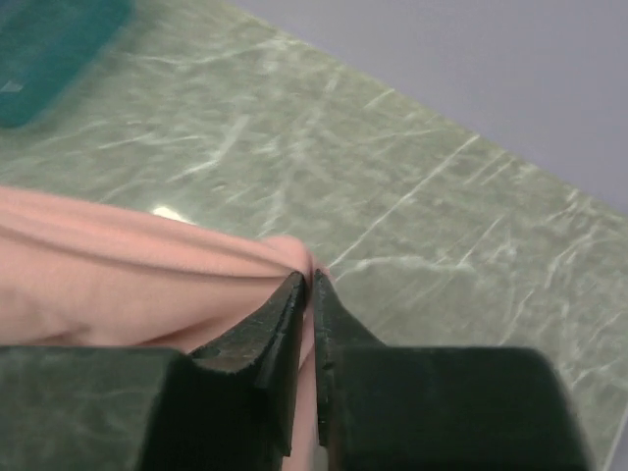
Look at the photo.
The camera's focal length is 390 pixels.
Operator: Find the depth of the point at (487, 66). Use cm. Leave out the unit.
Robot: 48.3
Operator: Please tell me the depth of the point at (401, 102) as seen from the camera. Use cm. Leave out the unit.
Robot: 60.1
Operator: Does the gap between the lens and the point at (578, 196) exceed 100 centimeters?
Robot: No.
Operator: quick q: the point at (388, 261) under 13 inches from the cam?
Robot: No.
